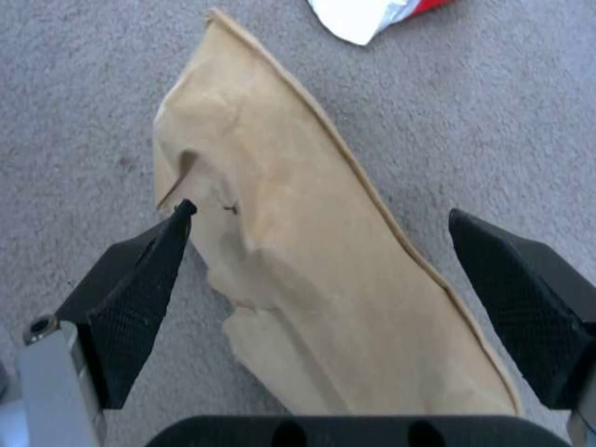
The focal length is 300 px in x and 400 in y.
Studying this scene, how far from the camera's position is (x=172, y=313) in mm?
157

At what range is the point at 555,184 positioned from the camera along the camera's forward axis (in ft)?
0.644

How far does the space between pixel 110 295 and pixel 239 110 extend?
3.06 inches

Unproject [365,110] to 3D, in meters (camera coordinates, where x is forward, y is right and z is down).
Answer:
(0.191, 0.042, -0.053)

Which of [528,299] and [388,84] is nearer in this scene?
[528,299]

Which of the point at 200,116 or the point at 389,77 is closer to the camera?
the point at 200,116

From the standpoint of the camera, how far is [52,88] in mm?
171

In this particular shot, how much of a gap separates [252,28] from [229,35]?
0.059 m

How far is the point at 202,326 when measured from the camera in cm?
15.8

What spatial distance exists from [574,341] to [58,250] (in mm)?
208

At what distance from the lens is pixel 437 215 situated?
7.30 inches

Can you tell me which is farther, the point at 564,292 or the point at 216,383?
the point at 216,383

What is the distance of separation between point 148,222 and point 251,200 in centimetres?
7.9

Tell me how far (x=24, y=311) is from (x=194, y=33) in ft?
0.478

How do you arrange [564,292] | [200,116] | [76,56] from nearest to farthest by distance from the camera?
[564,292] → [200,116] → [76,56]

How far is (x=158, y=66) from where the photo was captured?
18.0cm

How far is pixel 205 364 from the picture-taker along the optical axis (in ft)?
0.508

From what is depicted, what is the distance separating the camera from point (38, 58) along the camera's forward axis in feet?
0.565

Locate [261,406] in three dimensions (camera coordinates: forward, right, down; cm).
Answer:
(15.5, -1.9, 7.0)

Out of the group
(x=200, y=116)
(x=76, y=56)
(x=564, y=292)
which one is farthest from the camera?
(x=76, y=56)

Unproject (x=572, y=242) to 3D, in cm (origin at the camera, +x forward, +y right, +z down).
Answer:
(19.1, 17.2, 0.9)

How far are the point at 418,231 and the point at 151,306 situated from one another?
5.82 inches

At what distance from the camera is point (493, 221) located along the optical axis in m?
0.188
